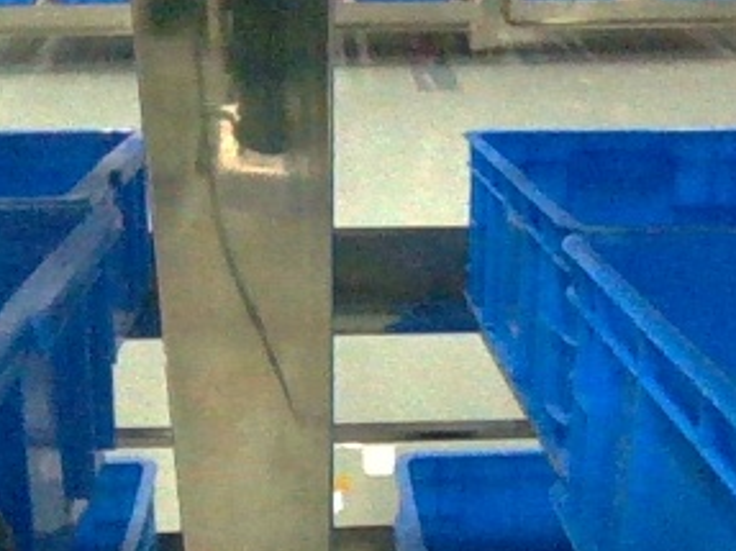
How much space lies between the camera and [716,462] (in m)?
0.38

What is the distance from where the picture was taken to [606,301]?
0.52 metres

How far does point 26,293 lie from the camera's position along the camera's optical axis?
0.49 metres

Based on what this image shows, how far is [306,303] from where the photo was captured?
0.728 ft

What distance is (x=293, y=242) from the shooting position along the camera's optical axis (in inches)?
8.51

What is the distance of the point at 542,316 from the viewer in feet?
2.35

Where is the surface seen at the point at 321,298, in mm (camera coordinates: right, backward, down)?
(-10, -222, 5)

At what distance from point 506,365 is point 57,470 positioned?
15.96 inches

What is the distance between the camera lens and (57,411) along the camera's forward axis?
1.738 ft

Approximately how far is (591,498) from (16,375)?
1.025ft

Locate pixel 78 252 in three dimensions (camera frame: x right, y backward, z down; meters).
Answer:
(-0.157, -0.562, -0.012)

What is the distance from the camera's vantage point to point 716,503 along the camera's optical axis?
15.42 inches

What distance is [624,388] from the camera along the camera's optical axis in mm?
508

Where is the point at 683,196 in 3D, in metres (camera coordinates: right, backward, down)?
(0.323, -1.068, -0.081)
